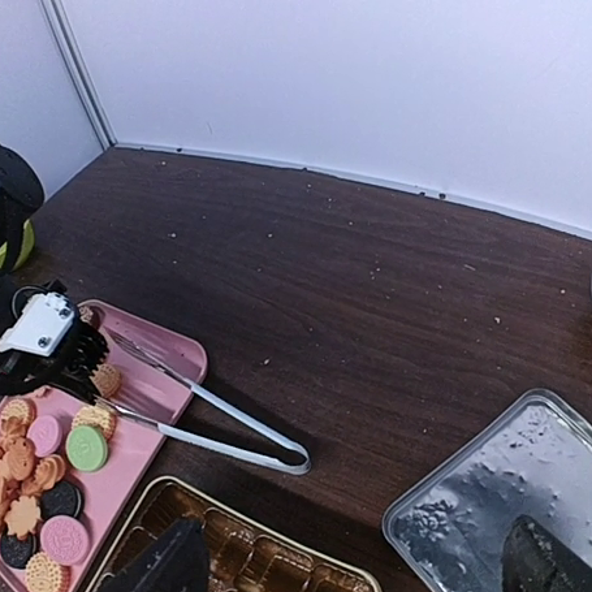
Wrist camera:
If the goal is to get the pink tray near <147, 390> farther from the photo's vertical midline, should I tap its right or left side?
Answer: Right.
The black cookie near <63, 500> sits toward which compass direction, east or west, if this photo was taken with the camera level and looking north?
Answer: West.
